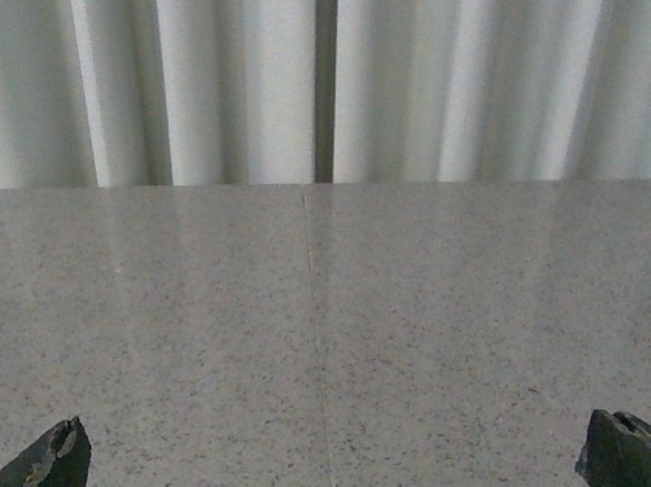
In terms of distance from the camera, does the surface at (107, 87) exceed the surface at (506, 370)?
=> Yep.
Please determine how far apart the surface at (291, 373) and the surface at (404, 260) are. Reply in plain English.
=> Measured in 3D, the distance from the surface at (291, 373) to the surface at (404, 260) is 174 mm.
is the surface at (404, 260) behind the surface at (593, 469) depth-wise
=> Yep.
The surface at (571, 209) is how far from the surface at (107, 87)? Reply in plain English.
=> As the crow flies, the surface at (107, 87) to the surface at (571, 209) is 475 mm.
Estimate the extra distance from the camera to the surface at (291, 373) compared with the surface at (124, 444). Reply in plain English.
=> Behind the surface at (124, 444), at a greater camera distance, sits the surface at (291, 373), by 61 mm.
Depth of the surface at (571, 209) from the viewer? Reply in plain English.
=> In camera coordinates, the surface at (571, 209) has a depth of 610 mm.
